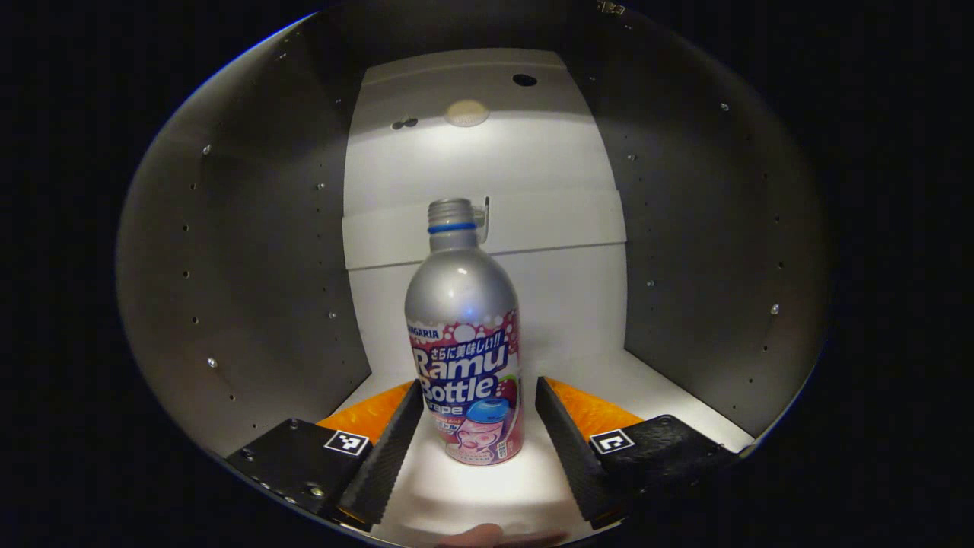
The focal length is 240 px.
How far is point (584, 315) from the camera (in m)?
0.264
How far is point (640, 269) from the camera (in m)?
0.232
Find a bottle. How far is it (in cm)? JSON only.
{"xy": [466, 342], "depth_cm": 11.0}
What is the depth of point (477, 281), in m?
0.116
